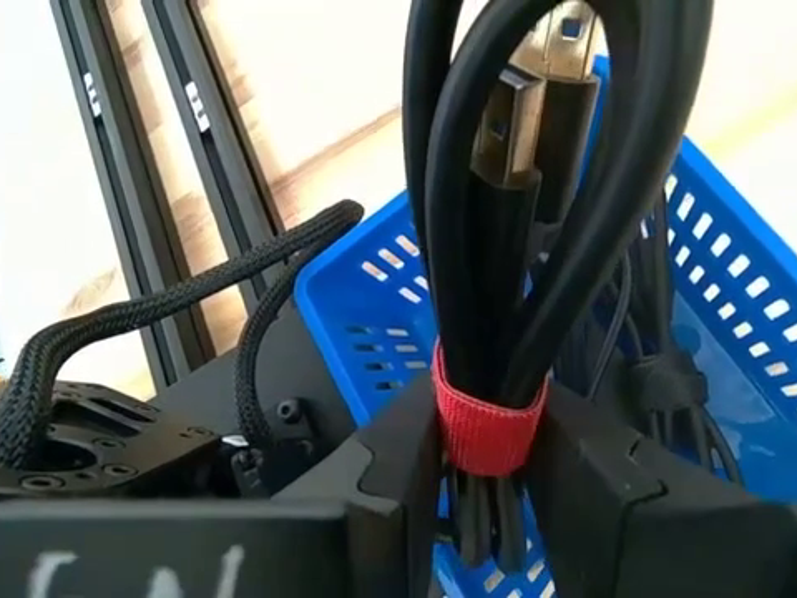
State the lateral offset of the basket at pixel 762,382 with respect to the gripper tips. Reply in plain English.
I'd say 9.0 cm right.
In gripper terms, how much left/right and up/down until the tool tip points at the USB plug at pixel 538,83? Reply in plain English.
0.4 cm right and 5.8 cm up.
If the hand keeps moving straight where it points, how far until the fingertips are level with the basket at pixel 762,382? Reply in plain English.
Roughly 4.9 cm ahead of the tips.
Find the depth of the USB plug at pixel 538,83. Reply in plain English.
7.0 cm.
